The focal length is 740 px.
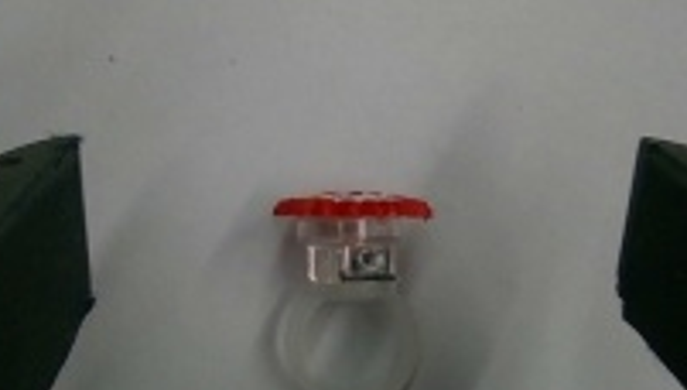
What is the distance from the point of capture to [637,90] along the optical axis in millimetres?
157

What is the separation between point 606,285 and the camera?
0.467 feet

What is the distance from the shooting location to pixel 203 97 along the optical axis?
131 mm

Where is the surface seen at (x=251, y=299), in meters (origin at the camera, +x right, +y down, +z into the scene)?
(-0.015, 0.017, 0.124)

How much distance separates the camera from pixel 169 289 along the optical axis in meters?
0.12

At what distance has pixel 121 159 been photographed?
0.408 ft

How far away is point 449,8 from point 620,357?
0.241 ft

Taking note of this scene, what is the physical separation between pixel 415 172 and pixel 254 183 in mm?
30

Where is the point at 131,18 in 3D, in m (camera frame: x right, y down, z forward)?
(-0.039, -0.032, 0.132)

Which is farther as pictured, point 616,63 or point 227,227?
point 616,63

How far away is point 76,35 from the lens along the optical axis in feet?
0.42

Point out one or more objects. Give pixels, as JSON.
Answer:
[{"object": "red-topped ring", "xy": [350, 295]}]

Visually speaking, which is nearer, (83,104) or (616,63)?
(83,104)

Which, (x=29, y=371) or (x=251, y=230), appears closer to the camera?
(x=29, y=371)

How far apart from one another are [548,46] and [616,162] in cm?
2.7

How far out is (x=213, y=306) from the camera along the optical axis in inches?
4.81

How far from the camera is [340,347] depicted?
126 millimetres
